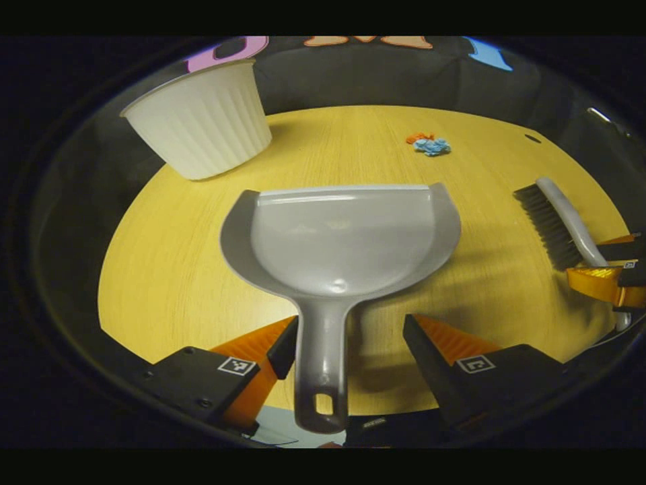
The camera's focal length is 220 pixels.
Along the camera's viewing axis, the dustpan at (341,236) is 19.3 cm out.
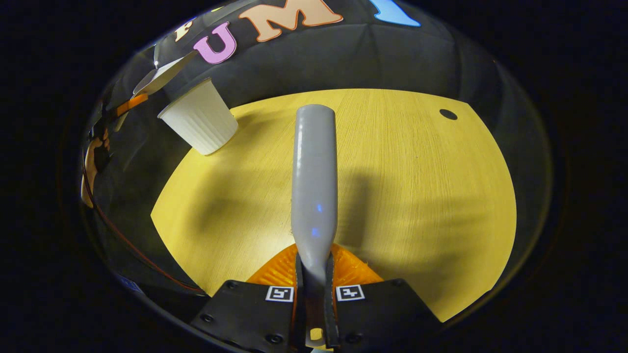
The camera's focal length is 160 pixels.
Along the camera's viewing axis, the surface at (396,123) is 21.3 cm out.
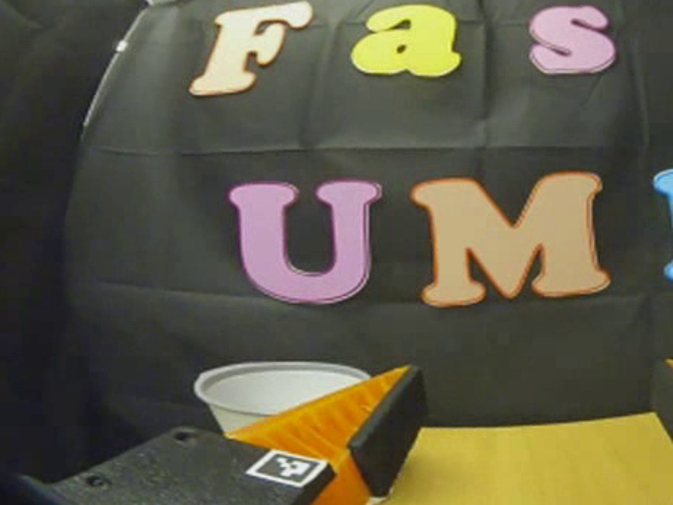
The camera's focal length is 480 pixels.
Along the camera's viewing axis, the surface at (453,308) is 59.0 cm out.
